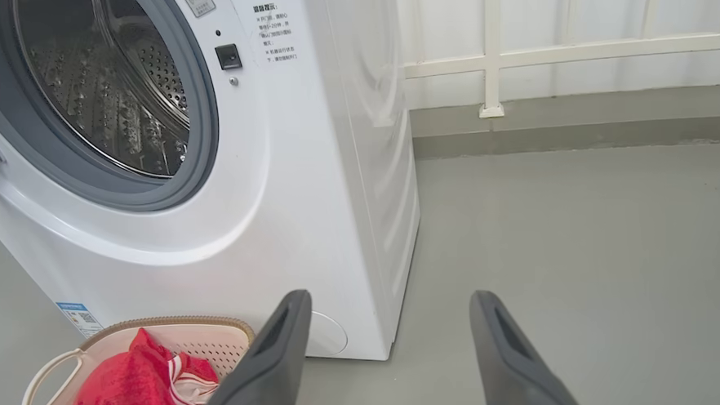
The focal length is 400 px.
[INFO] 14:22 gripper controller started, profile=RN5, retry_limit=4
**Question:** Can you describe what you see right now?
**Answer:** I see a white front-loading machine with a metal drum on a grey floor, a light-coloured basket holding red cloth in front of it, and a white railing behind, with my two gripper fingers at the bottom.

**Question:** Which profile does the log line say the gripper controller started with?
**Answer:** The log line gives the profile as RN5.

**Question:** The white railing at column 590, row 51: less than 1300 millimetres from camera? (Y/N)
**Answer:** Y

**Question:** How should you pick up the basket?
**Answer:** I should grip it by its handle or rim and lift slowly, keeping it level so the contents don't spill.

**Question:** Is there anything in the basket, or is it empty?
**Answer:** It isn't empty; there is some red fabric in it.

